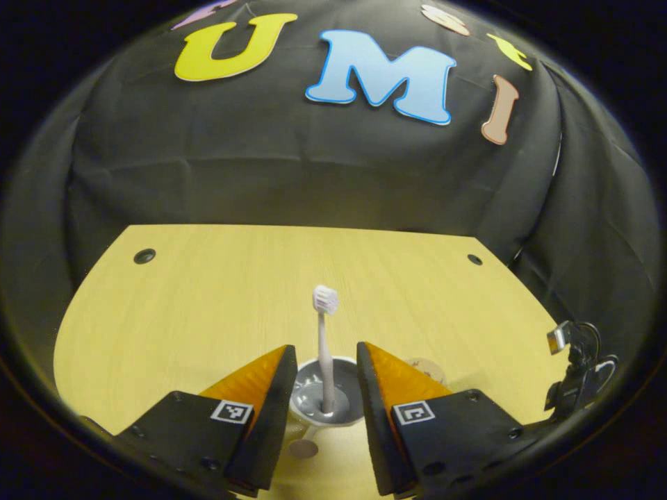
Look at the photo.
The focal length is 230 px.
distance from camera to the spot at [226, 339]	26 cm
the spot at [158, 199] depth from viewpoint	46 cm
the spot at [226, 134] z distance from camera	41 cm
